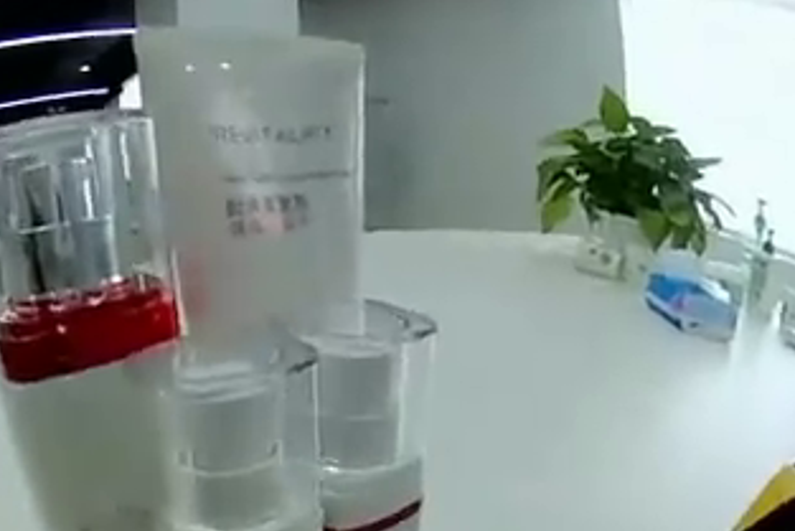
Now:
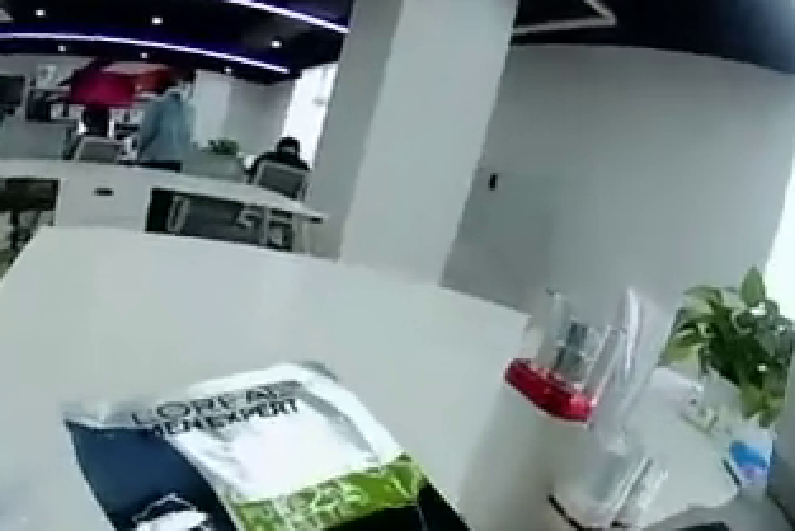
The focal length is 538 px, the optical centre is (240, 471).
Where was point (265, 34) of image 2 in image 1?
[71, 62]
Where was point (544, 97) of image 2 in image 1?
[355, 24]
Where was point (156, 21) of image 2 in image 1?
out of view
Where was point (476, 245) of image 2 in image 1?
hidden
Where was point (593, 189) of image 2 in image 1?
[429, 92]
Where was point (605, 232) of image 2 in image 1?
[456, 129]
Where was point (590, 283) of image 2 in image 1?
[458, 184]
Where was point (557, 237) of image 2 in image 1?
[411, 152]
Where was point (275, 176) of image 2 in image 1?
hidden
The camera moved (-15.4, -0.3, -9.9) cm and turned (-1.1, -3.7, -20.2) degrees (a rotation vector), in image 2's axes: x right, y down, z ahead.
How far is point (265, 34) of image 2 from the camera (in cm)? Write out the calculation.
In image 1: (71, 62)
Lens distortion: too large to triangulate
Depth ≈ 395.8 cm
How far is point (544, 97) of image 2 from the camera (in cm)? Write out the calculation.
In image 1: (355, 24)
Lens distortion: too large to triangulate
Depth ≈ 225.0 cm
